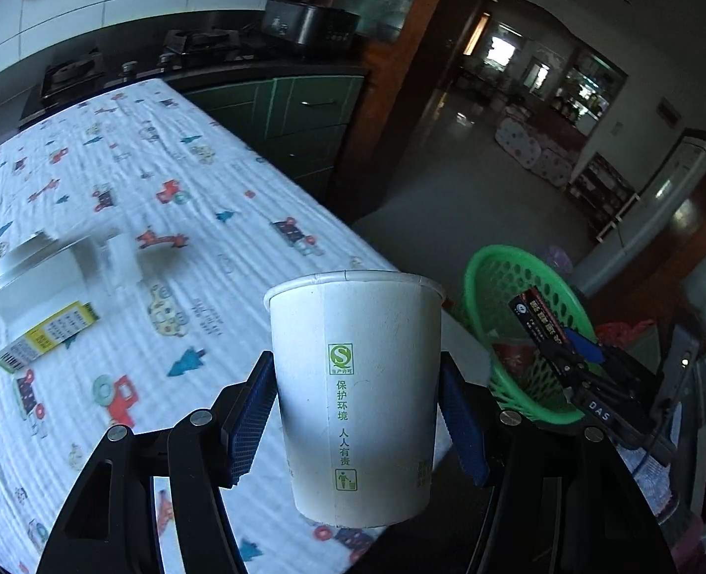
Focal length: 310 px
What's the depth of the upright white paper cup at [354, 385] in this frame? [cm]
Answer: 8.7 centimeters.
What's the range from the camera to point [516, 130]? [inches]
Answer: 117.4 inches.
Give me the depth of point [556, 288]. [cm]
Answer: 42.2 centimeters.
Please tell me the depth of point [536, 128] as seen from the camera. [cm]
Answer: 351.6 centimeters.
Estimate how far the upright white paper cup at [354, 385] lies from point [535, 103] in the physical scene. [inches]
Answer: 214.6 inches.
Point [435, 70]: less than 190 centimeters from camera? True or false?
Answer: True.
